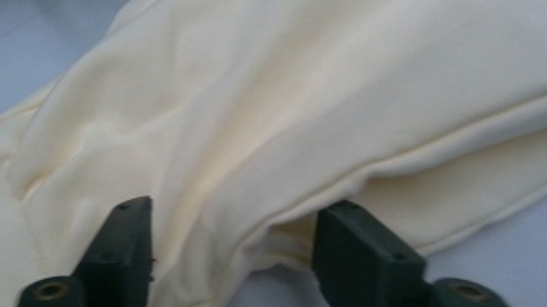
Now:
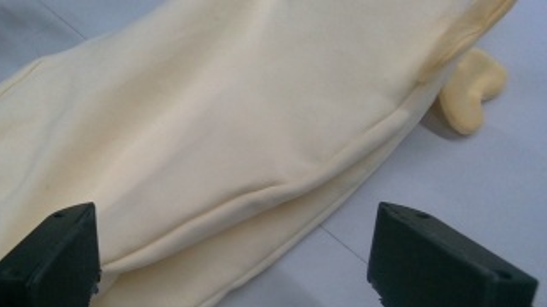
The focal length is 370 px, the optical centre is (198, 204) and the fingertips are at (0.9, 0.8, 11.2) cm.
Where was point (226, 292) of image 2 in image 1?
[481, 227]
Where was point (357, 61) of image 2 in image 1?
out of view
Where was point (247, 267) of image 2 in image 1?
[512, 198]
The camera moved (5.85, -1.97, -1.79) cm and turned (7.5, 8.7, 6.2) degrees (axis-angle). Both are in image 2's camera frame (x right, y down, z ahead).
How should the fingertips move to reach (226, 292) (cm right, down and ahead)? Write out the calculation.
Same point in image 1: (481, 227)
Lens distortion: small
Corrected for the turn = (481, 227) rotated by (-7.5, -8.7, -6.2) degrees = (406, 246)
Shift in x = 406 - 226 = 180 px
Pixels from centre = 406 - 198 = 208 px
Depth = (focal length * move right - pixels from centre * move ahead) / shift = (370 * 5.85 - 208 * (-1.79)) / 180 = (2164.5 - (-372.32)) / 180 = 2536.82 / 180 = 14.1 cm
Right of the camera = (x - centre x) * depth / focal length = (226 - 198) * 14.1 / 370 = 1.1 cm
Down from the camera = (y - centre y) * depth / focal length = (292 - 204) * 14.1 / 370 = 3.4 cm
Offset = (right, down, depth) - fingertips = (1.1, 3.4, 14.1) - (0.9, 0.8, 11.2) = (0.2, 2.6, 2.9) cm
Is that point where the fingertips would close? no
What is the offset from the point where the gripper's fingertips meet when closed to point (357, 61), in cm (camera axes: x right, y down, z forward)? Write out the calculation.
Same point in image 1: out of view, so can't triangulate
Depth by eye ≈ 16.2 cm
Right of the camera = (x - centre x) * depth / focal length = (357 - 198) * 16.2 / 370 = 7.0 cm
Down from the camera = (y - centre y) * depth / focal length = (61 - 204) * 16.2 / 370 = -6.3 cm
Offset = (right, down, depth) - fingertips = (7.0, -6.3, 16.2) - (0.9, 0.8, 11.2) = (6.1, -7.1, 5.0) cm
Is that point where the fingertips would close? no
